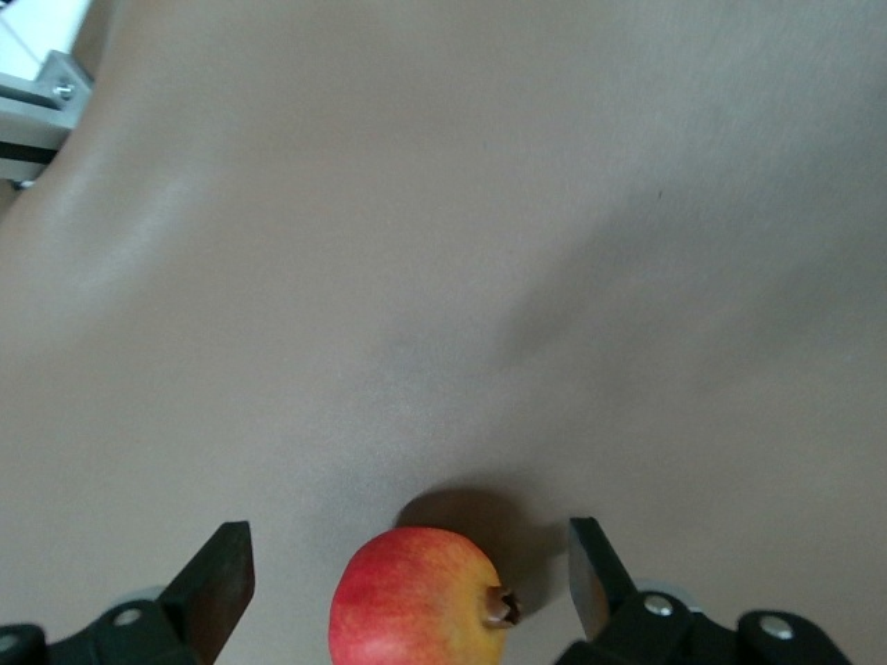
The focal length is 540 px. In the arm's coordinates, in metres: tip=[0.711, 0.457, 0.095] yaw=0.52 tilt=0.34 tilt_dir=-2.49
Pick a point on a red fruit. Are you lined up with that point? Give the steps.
Red fruit: pixel (420, 599)
Spot straight below the gripper: (489, 428)
Offset right in the picture ≈ -0.014 m
Offset up in the picture ≈ -0.055 m
Picture right, in the arm's axes = (cos(yaw), sin(yaw)) = (cos(0.52), sin(0.52)) = (0.868, 0.497)
Picture up, in the arm's axes = (-sin(yaw), cos(yaw)) = (-0.497, 0.868)
Move = offset right × picture right + offset up × picture up = -0.014 × (0.868, 0.497) + (-0.055) × (-0.497, 0.868) = (0.015, -0.055) m
New position = tip + move = (0.711, 0.457) + (0.015, -0.055) = (0.726, 0.402) m
Distance to move = √(0.015² + (-0.055)²) = 0.057 m
Lined up (within 0.02 m)? 0.057 ≥ 0.02, so no
